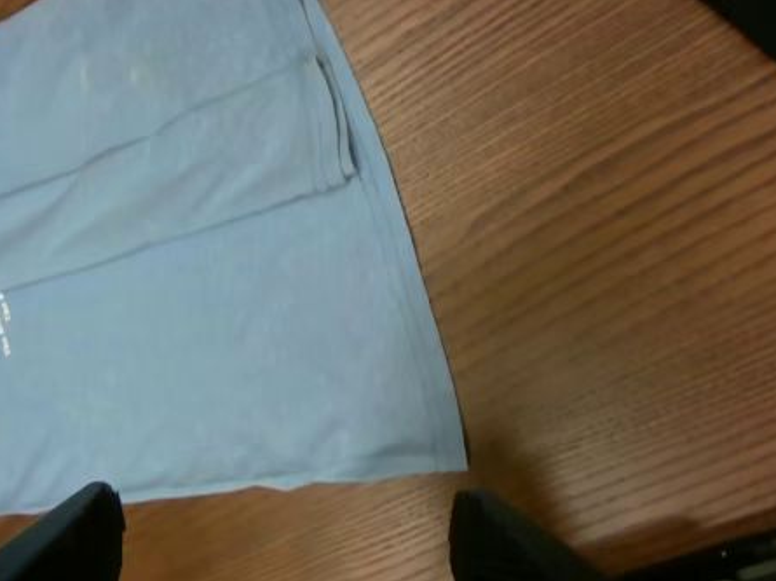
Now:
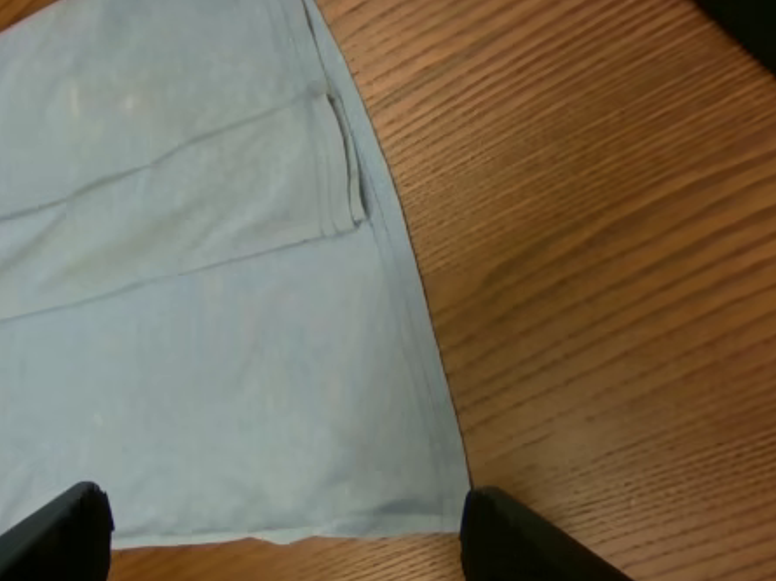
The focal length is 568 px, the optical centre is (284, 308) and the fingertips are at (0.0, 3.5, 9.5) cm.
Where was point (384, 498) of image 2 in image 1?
[381, 441]
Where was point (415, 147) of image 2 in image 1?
[401, 106]
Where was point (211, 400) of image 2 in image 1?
[215, 355]
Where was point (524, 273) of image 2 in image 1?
[505, 220]
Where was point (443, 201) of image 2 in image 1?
[428, 156]
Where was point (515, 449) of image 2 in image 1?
[503, 391]
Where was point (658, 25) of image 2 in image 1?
out of view
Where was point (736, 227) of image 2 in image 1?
[703, 168]
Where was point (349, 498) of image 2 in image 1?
[348, 443]
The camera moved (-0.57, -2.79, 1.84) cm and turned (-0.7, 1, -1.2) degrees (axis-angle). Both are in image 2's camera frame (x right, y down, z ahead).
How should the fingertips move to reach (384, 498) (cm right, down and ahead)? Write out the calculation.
Same point in image 1: (381, 441)
Lens distortion: small
With the camera's turn undone = (381, 441) rotated by (0.7, -1, 1.2) degrees = (368, 435)
Parallax in y = 435 − 498 = -63 px
Pixels from centre = 435 − 308 = 127 px
Depth = (focal length × move down − pixels from centre × move ahead) ÷ parallax = (568 × (-2.79) − 127 × 1.84) ÷ (-63) = (-1584.72 − 233.68) ÷ (-63) = -1818.4 ÷ (-63) = 28.9 cm
Right of the camera = (x − centre x) × depth ÷ focal length = (384 − 284) × 28.9 ÷ 568 = 5.1 cm
Down from the camera = (y − centre y) × depth ÷ focal length = (498 − 308) × 28.9 ÷ 568 = 9.7 cm
Offset = (right, down, depth) − fingertips = (5.1, 9.7, 28.9) − (0.0, 3.5, 9.5) = (5.1, 6.2, 19.4) cm
Between the fingers? no
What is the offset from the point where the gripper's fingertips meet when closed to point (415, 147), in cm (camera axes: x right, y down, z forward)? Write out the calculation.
Same point in image 1: (401, 106)
Lens distortion: small
With the camera's turn undone = (401, 106) rotated by (0.7, -1, 1.2) degrees = (395, 101)
Parallax in y = 101 − 147 = -46 px
Pixels from centre = 101 − 308 = -207 px
Depth = (focal length × move down − pixels from centre × move ahead) ÷ parallax = (568 × (-2.79) − (-207) × 1.84) ÷ (-46) = (-1584.72 − (-380.88)) ÷ (-46) = -1203.84 ÷ (-46) = 26.2 cm
Right of the camera = (x − centre x) × depth ÷ focal length = (415 − 284) × 26.2 ÷ 568 = 6.0 cm
Down from the camera = (y − centre y) × depth ÷ focal length = (147 − 308) × 26.2 ÷ 568 = -7.4 cm
Offset = (right, down, depth) − fingertips = (6.0, -7.4, 26.2) − (0.0, 3.5, 9.5) = (6.0, -10.9, 16.7) cm
Between the fingers? no
